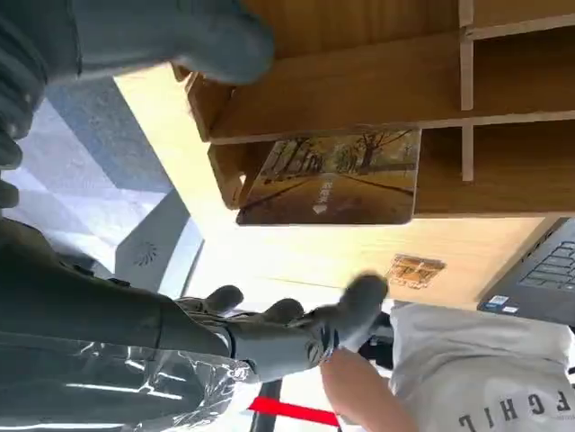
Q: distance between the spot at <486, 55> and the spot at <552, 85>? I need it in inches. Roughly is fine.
1 in.
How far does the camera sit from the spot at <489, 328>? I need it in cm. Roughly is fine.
75 cm.
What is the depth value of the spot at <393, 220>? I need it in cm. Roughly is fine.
11 cm.
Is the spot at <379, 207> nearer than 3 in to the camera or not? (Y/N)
N.
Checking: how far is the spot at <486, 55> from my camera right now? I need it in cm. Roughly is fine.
14 cm.
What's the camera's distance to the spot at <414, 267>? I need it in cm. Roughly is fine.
49 cm.
